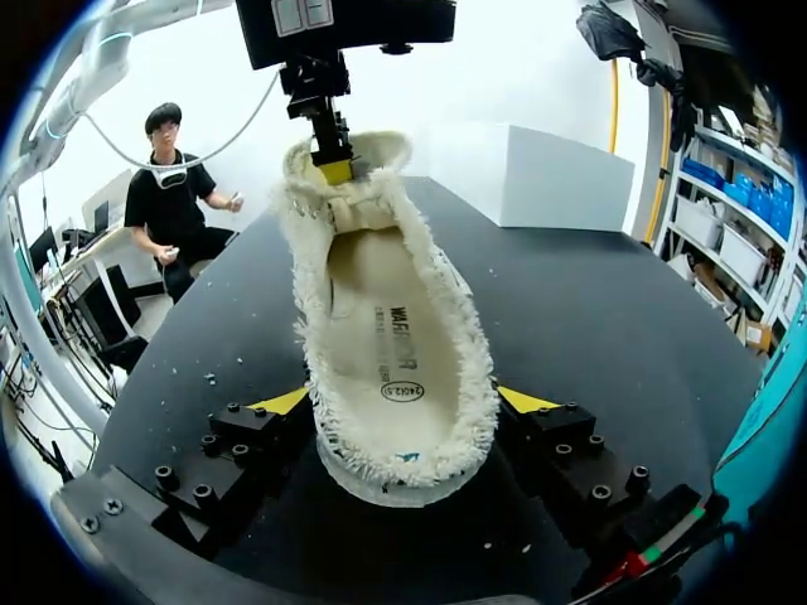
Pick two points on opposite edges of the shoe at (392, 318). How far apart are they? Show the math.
True size ≈ 7.0 cm
Endpoints: (301, 335), (473, 304)
Size in the image = √((473 − 301)² + (335 − 304)²) = 175 px
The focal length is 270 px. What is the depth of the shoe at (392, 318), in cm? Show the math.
Depth = focal length × true size ÷ size in the image = 270 × 7.0 ÷ 175 = 10.8 cm
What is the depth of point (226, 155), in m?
1.14
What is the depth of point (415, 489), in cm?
6.7
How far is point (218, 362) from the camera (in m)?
0.14
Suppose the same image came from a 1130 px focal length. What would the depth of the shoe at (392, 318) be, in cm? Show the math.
Depth = focal length × true size ÷ size in the image = 1130 × 7.0 ÷ 175 = 45.2 cm
